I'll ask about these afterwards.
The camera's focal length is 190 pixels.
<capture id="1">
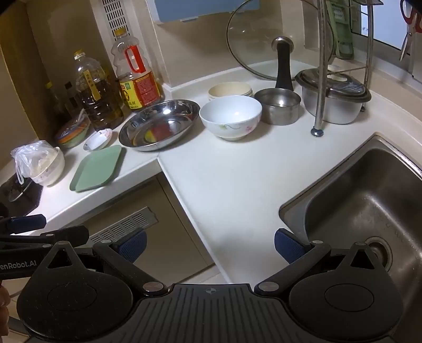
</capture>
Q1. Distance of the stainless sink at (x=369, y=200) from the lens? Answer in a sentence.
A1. The z-distance from the camera to the stainless sink at (x=369, y=200) is 0.424 m.

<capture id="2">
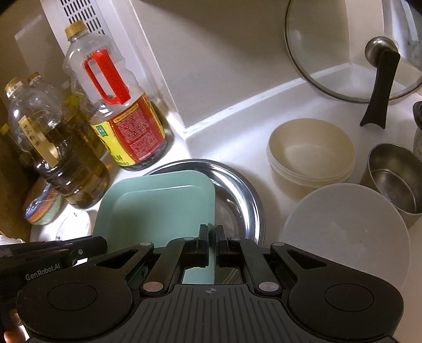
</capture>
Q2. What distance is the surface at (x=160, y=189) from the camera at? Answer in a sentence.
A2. The distance between the lens and the surface at (x=160, y=189) is 0.199 m.

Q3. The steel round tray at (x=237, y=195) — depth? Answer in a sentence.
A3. The distance between the lens and the steel round tray at (x=237, y=195) is 0.228 m.

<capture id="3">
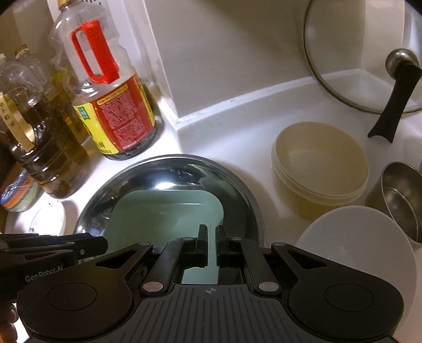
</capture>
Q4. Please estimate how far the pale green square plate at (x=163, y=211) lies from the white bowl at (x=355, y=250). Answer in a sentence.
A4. The 3D distance between the pale green square plate at (x=163, y=211) and the white bowl at (x=355, y=250) comes to 0.204 m.

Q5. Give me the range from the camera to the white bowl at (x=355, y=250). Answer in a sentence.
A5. From where the picture was taken, the white bowl at (x=355, y=250) is about 0.126 m away.

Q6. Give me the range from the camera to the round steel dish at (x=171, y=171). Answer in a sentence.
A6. The round steel dish at (x=171, y=171) has a depth from the camera of 0.238 m.

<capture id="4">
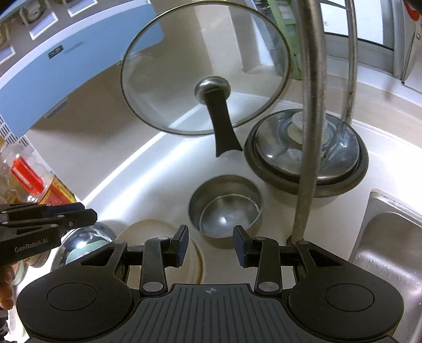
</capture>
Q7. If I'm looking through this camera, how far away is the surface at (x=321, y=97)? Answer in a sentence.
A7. Measured from the camera, the surface at (x=321, y=97) is 0.099 m away.

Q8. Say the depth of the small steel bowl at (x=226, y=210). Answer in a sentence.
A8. The z-distance from the camera to the small steel bowl at (x=226, y=210) is 0.338 m.

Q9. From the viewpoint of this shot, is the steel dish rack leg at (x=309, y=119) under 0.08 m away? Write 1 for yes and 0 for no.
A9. 0

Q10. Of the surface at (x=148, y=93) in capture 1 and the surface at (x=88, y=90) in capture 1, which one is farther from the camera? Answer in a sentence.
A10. Comparing the surface at (x=88, y=90) in capture 1 with the surface at (x=148, y=93) in capture 1, the object at greater depth is the surface at (x=148, y=93) in capture 1.

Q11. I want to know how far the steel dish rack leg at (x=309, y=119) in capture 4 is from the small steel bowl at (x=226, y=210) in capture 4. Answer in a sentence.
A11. The distance separating the steel dish rack leg at (x=309, y=119) in capture 4 and the small steel bowl at (x=226, y=210) in capture 4 is roughly 0.242 m.

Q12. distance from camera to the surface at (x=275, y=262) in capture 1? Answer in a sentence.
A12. Relative to the camera, the surface at (x=275, y=262) in capture 1 sits at a depth of 0.233 m.

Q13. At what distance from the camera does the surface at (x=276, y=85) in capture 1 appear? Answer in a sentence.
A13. The camera sees the surface at (x=276, y=85) in capture 1 at a depth of 0.536 m.

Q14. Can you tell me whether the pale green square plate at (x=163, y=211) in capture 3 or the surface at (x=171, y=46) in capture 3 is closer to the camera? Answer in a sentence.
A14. Measured from the camera, the closer of the pale green square plate at (x=163, y=211) in capture 3 and the surface at (x=171, y=46) in capture 3 is the surface at (x=171, y=46) in capture 3.

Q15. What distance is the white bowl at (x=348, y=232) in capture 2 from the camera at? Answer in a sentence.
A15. In camera coordinates, the white bowl at (x=348, y=232) in capture 2 has a depth of 0.147 m.

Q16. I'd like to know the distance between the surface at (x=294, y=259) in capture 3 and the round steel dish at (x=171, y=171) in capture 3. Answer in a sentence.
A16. From the surface at (x=294, y=259) in capture 3 to the round steel dish at (x=171, y=171) in capture 3 it is 0.187 m.

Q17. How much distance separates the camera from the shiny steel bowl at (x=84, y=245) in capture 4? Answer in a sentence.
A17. From the lens, the shiny steel bowl at (x=84, y=245) in capture 4 is about 0.338 m away.

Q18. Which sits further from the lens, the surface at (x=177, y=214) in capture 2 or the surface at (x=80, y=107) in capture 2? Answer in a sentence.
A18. Of the surface at (x=80, y=107) in capture 2 and the surface at (x=177, y=214) in capture 2, the one with the larger depth is the surface at (x=80, y=107) in capture 2.

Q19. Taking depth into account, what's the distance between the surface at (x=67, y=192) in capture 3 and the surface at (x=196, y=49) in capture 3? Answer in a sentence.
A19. From the surface at (x=67, y=192) in capture 3 to the surface at (x=196, y=49) in capture 3 it is 0.298 m.

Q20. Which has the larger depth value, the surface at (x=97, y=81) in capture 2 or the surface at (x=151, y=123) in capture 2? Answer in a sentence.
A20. Of the surface at (x=97, y=81) in capture 2 and the surface at (x=151, y=123) in capture 2, the more distant from the viewpoint is the surface at (x=151, y=123) in capture 2.

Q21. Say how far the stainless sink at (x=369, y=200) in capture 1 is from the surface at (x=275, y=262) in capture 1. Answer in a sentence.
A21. The Euclidean distance from the stainless sink at (x=369, y=200) in capture 1 to the surface at (x=275, y=262) in capture 1 measures 0.418 m.

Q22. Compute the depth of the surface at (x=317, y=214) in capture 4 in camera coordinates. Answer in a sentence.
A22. Relative to the camera, the surface at (x=317, y=214) in capture 4 sits at a depth of 0.282 m.

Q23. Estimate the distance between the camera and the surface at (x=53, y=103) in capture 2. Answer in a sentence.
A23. The distance from the camera to the surface at (x=53, y=103) in capture 2 is 0.241 m.

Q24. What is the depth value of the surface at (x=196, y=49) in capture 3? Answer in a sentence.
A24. Seen from the camera, the surface at (x=196, y=49) in capture 3 lies at a depth of 0.191 m.

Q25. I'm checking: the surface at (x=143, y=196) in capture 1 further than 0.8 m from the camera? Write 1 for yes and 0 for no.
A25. 0

